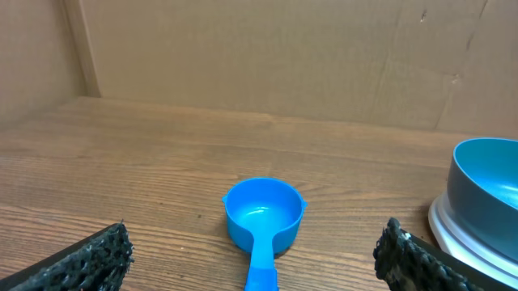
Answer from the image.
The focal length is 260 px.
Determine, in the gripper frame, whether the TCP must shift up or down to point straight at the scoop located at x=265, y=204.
To aim directly at the scoop located at x=265, y=204, the end effector must shift, in its own frame, down.
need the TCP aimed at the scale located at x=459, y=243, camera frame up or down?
Head down to aim at the scale located at x=459, y=243.
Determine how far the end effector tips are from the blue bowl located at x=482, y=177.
About 37.0 cm straight-line.
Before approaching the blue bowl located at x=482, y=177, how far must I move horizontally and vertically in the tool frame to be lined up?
Aligning the claw with the blue bowl located at x=482, y=177 in the gripper's own frame takes 28.4 cm right and 11.0 cm down.
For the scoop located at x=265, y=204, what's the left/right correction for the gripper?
Best guess: 0.7 cm right.
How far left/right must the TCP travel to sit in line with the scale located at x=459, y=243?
Something like 21.4 cm right.
